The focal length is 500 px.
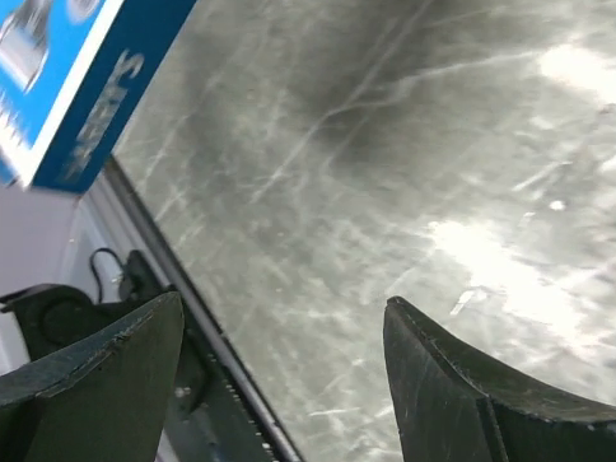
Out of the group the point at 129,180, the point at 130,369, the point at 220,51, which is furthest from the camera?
the point at 129,180

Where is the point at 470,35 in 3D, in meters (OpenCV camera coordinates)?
(0.092, -0.111, 0.287)

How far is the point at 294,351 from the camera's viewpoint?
38.5cm

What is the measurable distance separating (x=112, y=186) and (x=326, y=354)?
409mm

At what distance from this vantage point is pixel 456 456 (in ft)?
0.252

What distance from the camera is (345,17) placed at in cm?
35.6

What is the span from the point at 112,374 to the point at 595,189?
23.0 cm

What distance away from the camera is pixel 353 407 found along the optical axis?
1.117ft

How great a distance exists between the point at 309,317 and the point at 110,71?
0.220 meters

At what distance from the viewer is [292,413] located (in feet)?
1.265

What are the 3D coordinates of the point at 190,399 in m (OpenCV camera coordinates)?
(-0.112, 0.160, 0.468)

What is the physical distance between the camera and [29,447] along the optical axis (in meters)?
0.065

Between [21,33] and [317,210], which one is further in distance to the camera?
[317,210]

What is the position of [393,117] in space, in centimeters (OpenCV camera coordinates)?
(5.5, -7.2, 32.3)

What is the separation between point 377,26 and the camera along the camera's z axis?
335 mm

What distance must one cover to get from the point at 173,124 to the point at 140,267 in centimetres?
16.4

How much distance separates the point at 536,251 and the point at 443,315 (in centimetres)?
6.5

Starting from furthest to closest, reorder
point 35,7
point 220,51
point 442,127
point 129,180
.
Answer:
1. point 129,180
2. point 220,51
3. point 442,127
4. point 35,7

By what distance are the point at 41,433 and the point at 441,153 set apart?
0.879 ft

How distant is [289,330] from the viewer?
39.0 centimetres

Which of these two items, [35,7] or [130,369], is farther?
[35,7]

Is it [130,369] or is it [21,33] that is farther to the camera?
[21,33]

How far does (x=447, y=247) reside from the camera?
29.3 centimetres
